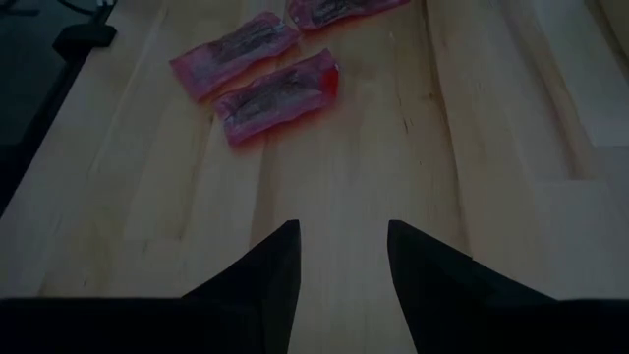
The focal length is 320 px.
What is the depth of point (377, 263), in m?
0.195
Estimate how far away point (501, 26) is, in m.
0.277
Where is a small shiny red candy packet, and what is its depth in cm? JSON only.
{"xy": [296, 89], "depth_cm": 25.8}
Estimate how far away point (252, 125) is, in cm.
24.7
